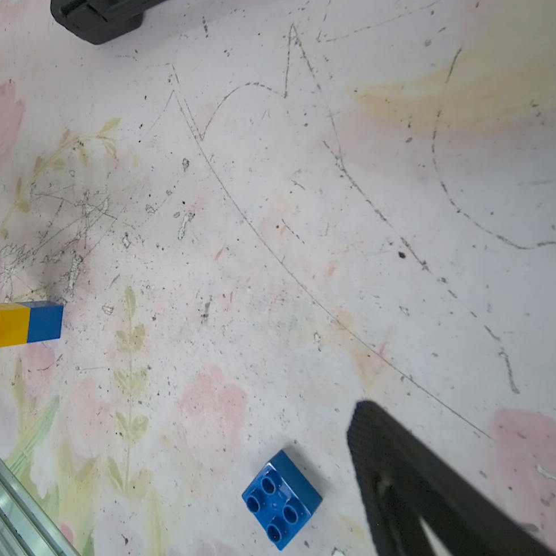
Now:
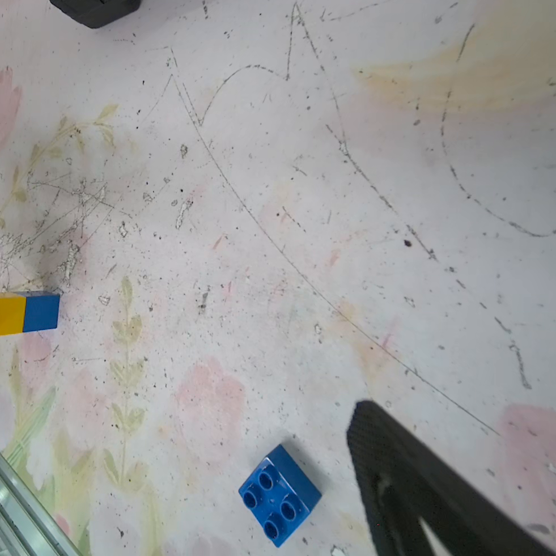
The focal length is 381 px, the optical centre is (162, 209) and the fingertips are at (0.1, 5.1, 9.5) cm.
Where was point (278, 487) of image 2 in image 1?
[280, 491]
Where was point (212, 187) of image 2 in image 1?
[213, 199]
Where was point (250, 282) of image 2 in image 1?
[251, 292]
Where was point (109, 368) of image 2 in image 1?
[113, 376]
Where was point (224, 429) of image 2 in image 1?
[226, 435]
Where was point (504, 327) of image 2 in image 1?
[494, 335]
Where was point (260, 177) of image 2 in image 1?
[260, 190]
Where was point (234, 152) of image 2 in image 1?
[235, 166]
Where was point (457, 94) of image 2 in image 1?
[446, 113]
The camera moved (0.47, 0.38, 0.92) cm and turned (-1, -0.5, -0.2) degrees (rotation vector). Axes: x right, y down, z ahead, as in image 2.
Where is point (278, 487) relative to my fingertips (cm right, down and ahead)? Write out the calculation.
In image 1: (280, 491)
Lens distortion: small
With the camera's turn undone = (280, 491) rotated by (1, 0.5, 0.2) degrees = (281, 482)
Parallax in y = 482 - 487 = -5 px, too small to triangulate
Estimated depth: about 21.5 cm
Right of the camera: about 6.5 cm
Down from the camera: about 14.6 cm
Offset = (right, down, depth) - fingertips = (6.5, 14.6, 21.5) - (0.1, 5.1, 9.5) = (6.4, 9.5, 12.0) cm
Between the fingers? no
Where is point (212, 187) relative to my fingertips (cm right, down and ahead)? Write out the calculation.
In image 1: (213, 199)
Lens distortion: small
With the camera's turn undone = (213, 199) rotated by (1, 0.5, 0.2) degrees = (216, 193)
Parallax in y = 193 - 187 = 6 px, too small to triangulate
Estimated depth: about 28.7 cm
Right of the camera = (x - centre x) * depth / focal length = (212 - 162) * 28.7 / 381 = 3.8 cm
Down from the camera = (y - centre y) * depth / focal length = (187 - 209) * 28.7 / 381 = -1.7 cm
Offset = (right, down, depth) - fingertips = (3.8, -1.7, 28.7) - (0.1, 5.1, 9.5) = (3.7, -6.8, 19.2) cm
Between the fingers? no
